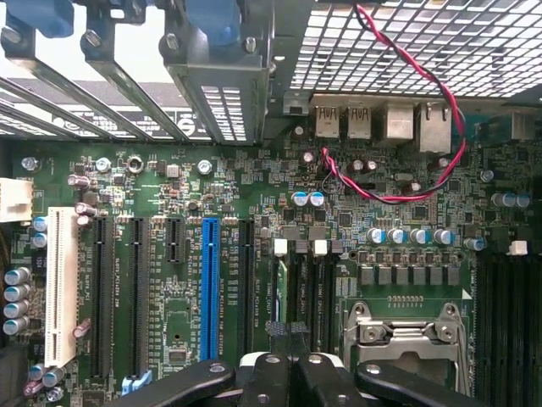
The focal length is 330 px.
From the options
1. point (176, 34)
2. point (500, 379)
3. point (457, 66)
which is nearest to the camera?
point (176, 34)

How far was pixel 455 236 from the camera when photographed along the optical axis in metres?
0.204

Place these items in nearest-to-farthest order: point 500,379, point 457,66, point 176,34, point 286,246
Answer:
1. point 176,34
2. point 457,66
3. point 286,246
4. point 500,379

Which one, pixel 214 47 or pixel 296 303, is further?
pixel 296 303

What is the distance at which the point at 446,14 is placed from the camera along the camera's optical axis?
9.6 centimetres

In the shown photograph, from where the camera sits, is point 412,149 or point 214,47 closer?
point 214,47

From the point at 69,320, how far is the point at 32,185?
0.266 feet

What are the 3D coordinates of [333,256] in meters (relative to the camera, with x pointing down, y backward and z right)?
(0.027, -0.185, 0.035)

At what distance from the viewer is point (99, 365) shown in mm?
185

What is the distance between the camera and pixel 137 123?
158 millimetres

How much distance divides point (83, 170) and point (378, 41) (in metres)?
0.171

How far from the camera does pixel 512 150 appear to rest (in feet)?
0.680

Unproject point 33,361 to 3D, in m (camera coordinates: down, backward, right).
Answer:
(0.088, -0.188, -0.135)

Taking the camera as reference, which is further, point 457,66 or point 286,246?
point 286,246

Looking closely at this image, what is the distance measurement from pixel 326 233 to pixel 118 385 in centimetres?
15.1

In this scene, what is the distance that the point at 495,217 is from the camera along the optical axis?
20.5 centimetres

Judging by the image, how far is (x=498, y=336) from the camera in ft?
0.660

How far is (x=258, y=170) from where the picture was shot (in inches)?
7.84

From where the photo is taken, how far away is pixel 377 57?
125mm

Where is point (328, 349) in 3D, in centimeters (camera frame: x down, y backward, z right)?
(8.4, -19.7, 3.4)

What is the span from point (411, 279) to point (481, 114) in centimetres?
10.3

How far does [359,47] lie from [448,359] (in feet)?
0.612
